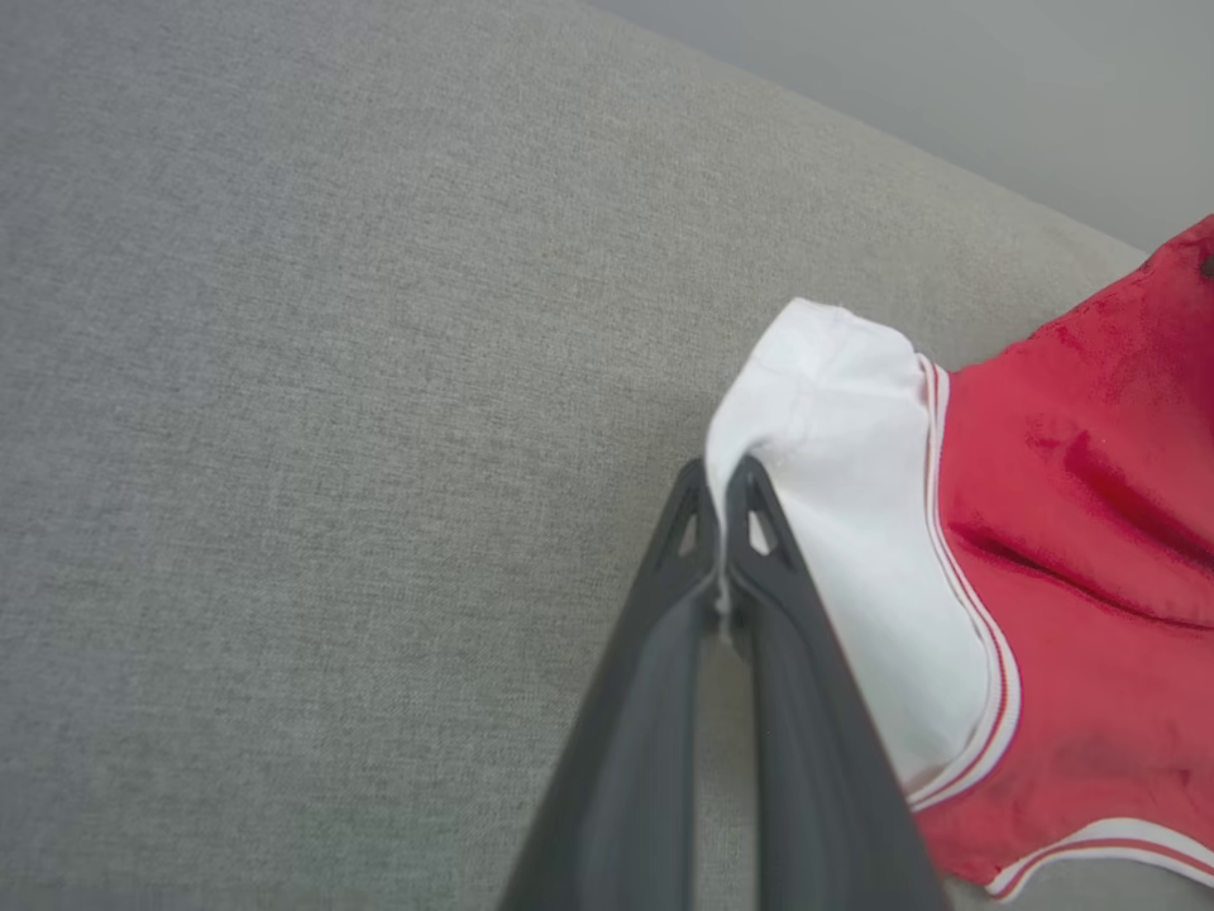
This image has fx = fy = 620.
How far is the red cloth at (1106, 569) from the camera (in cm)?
27.9
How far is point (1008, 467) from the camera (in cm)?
27.6
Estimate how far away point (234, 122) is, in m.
0.218
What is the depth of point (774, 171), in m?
0.331
